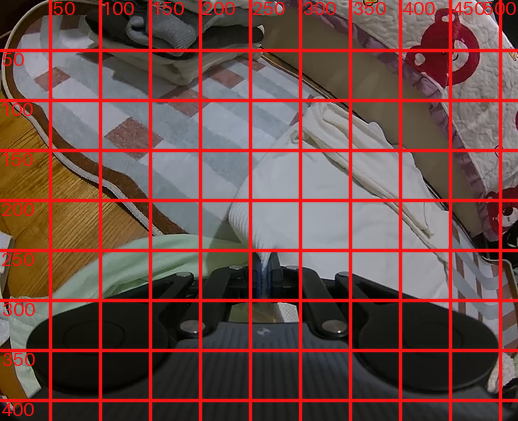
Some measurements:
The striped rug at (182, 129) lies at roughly 313 mm from the camera.
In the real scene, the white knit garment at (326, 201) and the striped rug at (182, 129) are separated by 238 mm, point to point.
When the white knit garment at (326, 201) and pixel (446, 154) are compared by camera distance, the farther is pixel (446, 154).
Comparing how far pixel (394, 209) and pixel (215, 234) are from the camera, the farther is pixel (394, 209).
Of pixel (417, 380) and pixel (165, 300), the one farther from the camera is pixel (165, 300).
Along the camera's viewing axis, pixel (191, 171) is 288 mm out.
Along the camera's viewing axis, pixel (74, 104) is 246 mm out.
